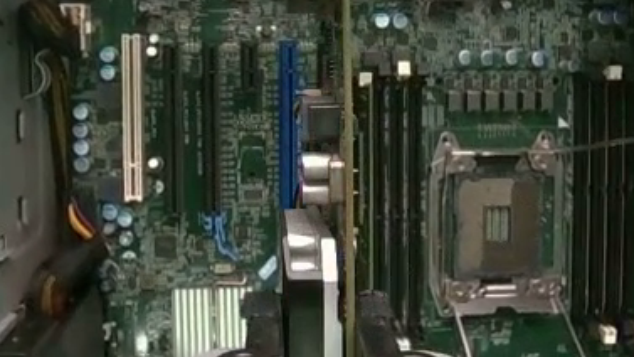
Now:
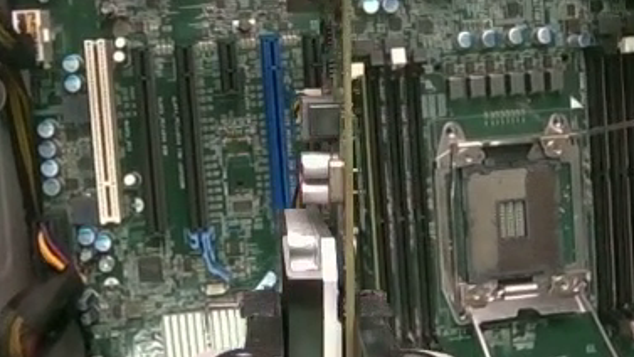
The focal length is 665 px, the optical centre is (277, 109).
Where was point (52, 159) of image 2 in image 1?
[84, 139]
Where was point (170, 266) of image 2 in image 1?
[183, 245]
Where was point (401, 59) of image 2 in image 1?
[406, 71]
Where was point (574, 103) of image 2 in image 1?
[561, 122]
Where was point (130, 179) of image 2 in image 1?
[153, 162]
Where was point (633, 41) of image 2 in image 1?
[618, 69]
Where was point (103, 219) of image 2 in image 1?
[127, 197]
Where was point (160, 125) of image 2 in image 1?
[184, 115]
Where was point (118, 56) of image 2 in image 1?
[151, 51]
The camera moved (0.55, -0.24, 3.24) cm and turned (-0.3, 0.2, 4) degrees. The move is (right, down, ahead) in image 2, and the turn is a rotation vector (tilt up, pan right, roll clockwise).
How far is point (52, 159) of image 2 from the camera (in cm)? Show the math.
In image 1: (84, 139)
Lens distortion: small
With the camera's turn undone = (84, 139) rotated by (0.3, -0.2, -4) degrees = (84, 149)
Shift in x = 84 - 52 = 32 px
Pixels from centre = 84 - 277 = -193 px
Depth = (focal length * move right - pixels from centre * move ahead) / shift = (665 * 0.55 - (-193) * 3.24) / 32 = (365.75 - (-625.32)) / 32 = 991.07 / 32 = 31.0 cm
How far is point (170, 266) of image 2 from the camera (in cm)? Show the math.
In image 1: (183, 245)
Lens distortion: small
With the camera's turn undone = (183, 245) rotated by (0.3, -0.2, -4) degrees = (190, 248)
Shift in x = 190 - 170 = 20 px
Pixels from centre = 190 - 277 = -87 px
Depth = (focal length * move right - pixels from centre * move ahead) / shift = (665 * 0.55 - (-87) * 3.24) / 20 = (365.75 - (-281.88)) / 20 = 647.63 / 20 = 32.4 cm
